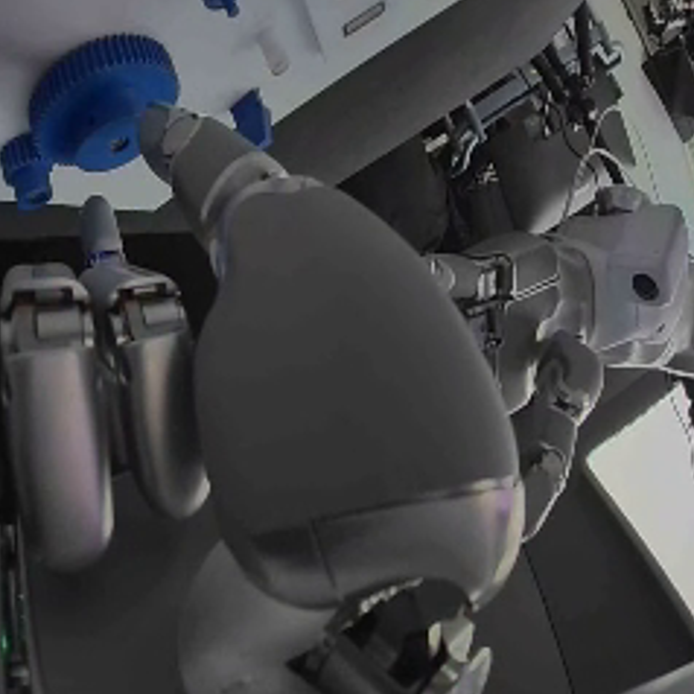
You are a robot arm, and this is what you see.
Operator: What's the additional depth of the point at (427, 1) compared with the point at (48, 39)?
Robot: Around 11.2 cm.
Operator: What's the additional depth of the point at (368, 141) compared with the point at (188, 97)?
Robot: Around 32.1 cm.
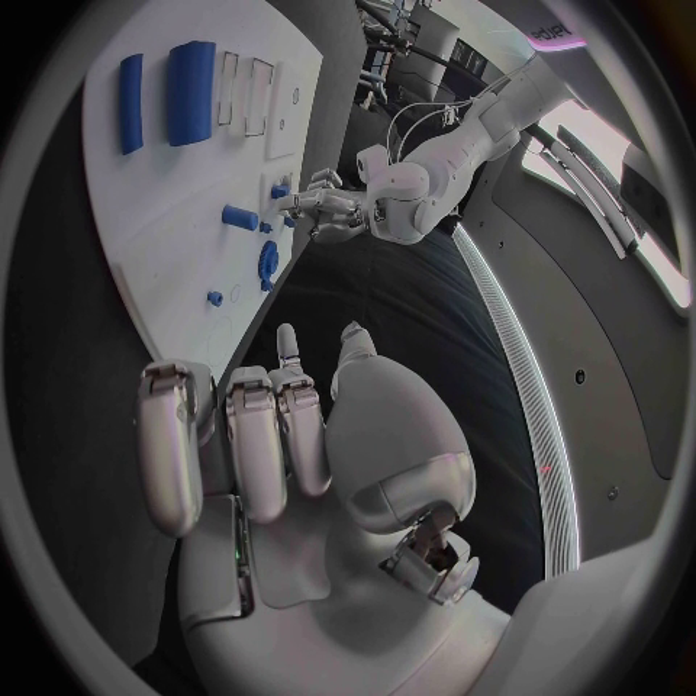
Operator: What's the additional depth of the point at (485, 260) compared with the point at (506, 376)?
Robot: Around 56.3 cm.
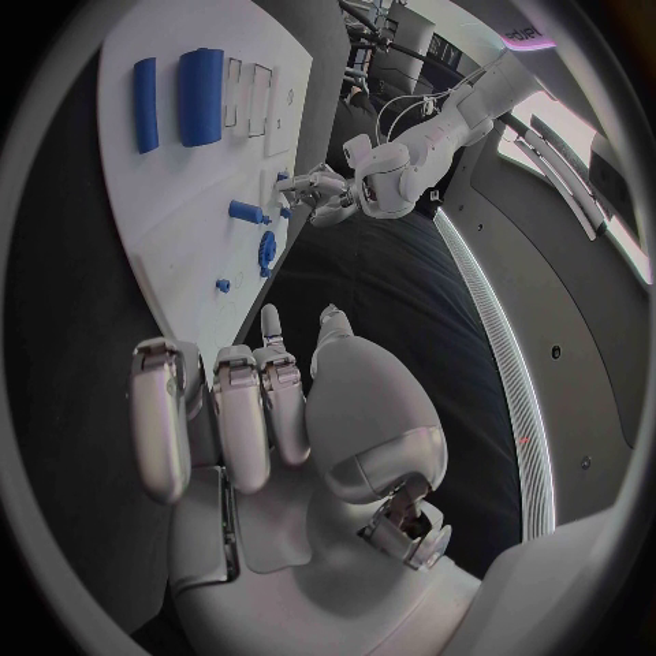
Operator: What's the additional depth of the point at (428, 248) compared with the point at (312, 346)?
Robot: Around 97.2 cm.
